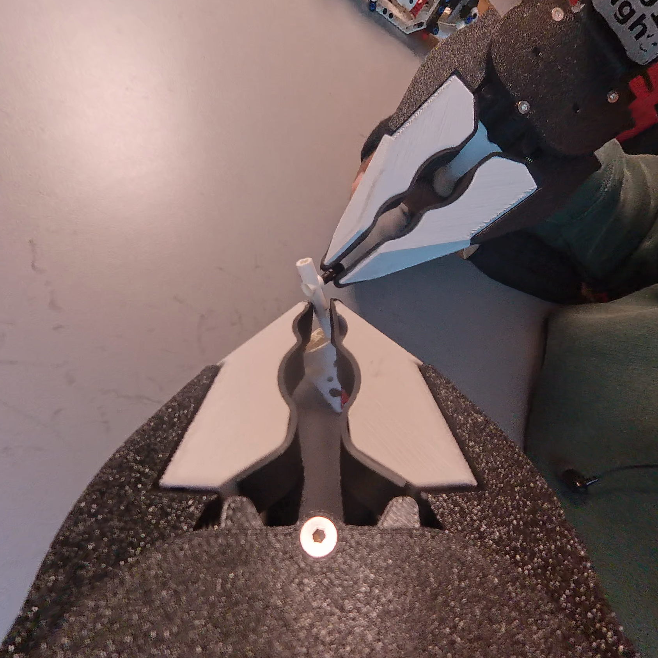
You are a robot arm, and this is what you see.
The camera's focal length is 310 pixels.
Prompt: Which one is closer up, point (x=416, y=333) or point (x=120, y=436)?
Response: Point (x=120, y=436)

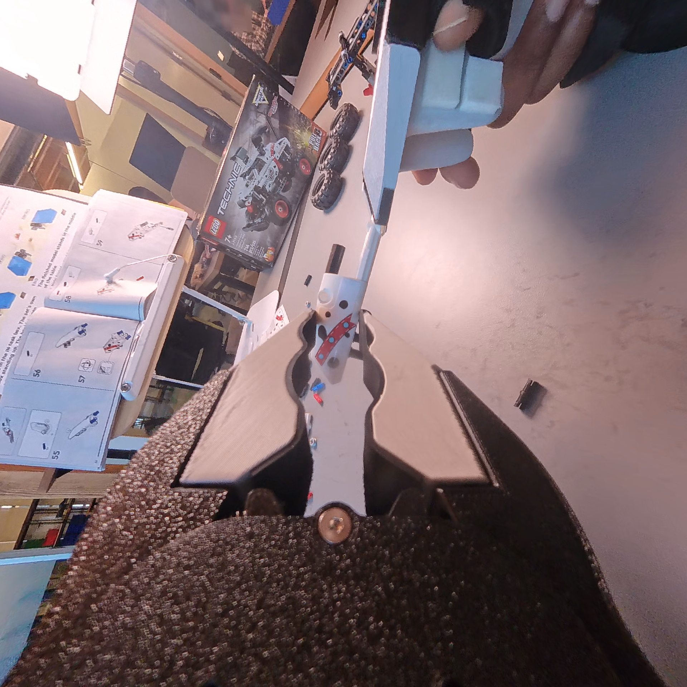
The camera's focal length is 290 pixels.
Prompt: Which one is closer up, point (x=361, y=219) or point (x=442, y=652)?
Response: Point (x=442, y=652)

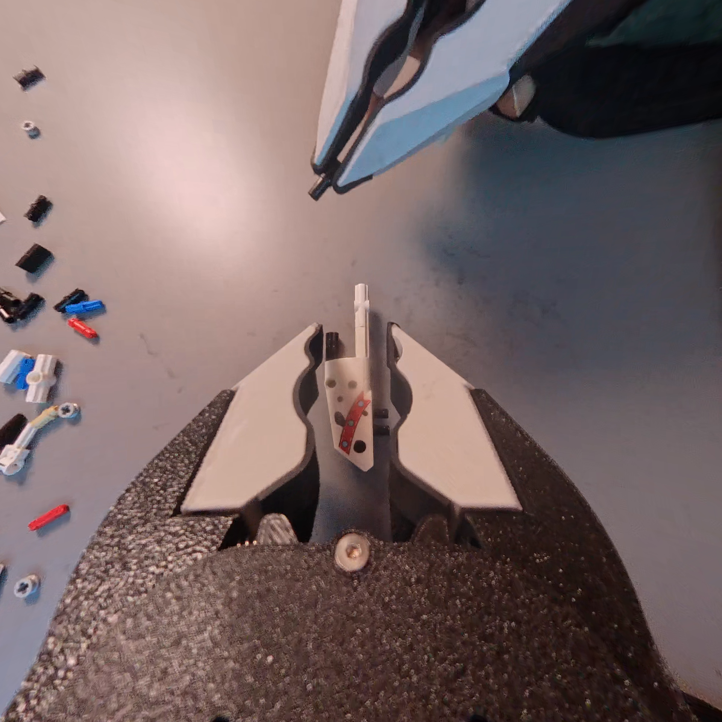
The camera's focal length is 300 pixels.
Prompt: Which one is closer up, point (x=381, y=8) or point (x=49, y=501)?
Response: Point (x=381, y=8)

